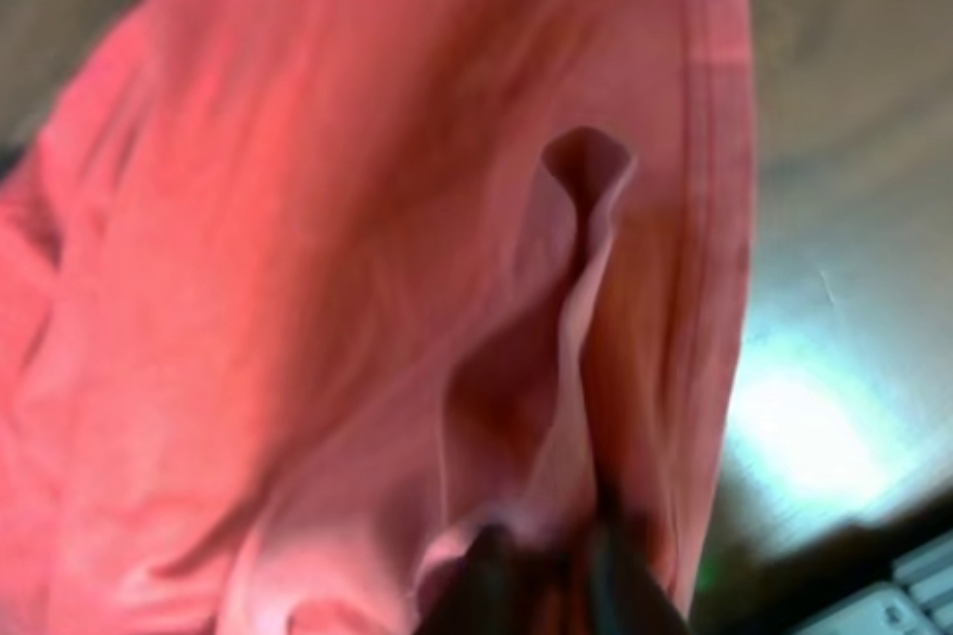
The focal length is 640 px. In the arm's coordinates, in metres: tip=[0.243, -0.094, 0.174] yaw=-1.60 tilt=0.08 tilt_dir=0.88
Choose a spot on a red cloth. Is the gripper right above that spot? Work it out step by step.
Red cloth: pixel (357, 187)
Where the gripper would land: (577, 258)
Error right in the picture: about -0.091 m
Error up in the picture: about 0.028 m
Picture right, in the arm's axes = (cos(yaw), sin(yaw)) = (cos(-1.60), sin(-1.60)) = (-0.029, -1.000)
Picture up, in the arm's axes = (-sin(yaw), cos(yaw)) = (1.000, -0.029)
Move = error right * picture right + error up * picture up = -0.091 * (-0.029, -1.000) + 0.028 * (1.000, -0.029) = (0.031, 0.090) m
New position = tip + move = (0.243, -0.094) + (0.031, 0.090) = (0.274, -0.004) m
Length of the move = sqrt(0.031^2 + 0.090^2) = 0.095 m
Lined up (within 0.02 m)? 0.095 >= 0.02, so no
